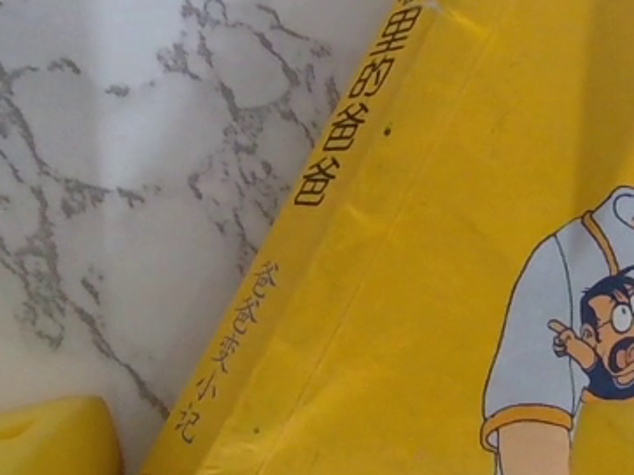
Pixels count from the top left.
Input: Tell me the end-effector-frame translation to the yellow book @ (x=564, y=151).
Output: right by 29 millimeters; up by 36 millimeters; forward by 16 millimeters
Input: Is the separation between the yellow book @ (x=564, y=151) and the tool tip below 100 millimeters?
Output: yes
